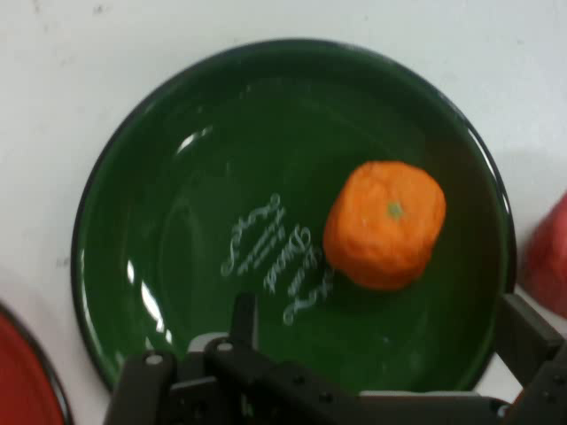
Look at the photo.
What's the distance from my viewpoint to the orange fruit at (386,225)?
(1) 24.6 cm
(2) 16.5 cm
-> 1
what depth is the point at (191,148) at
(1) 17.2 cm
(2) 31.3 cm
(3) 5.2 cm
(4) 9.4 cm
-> 2
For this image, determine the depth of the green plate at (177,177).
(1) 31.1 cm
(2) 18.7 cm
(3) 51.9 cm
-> 1
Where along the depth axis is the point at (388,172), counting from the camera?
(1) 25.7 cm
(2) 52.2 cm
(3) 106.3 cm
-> 1
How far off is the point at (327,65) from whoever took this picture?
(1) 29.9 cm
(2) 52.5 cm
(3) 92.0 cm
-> 1
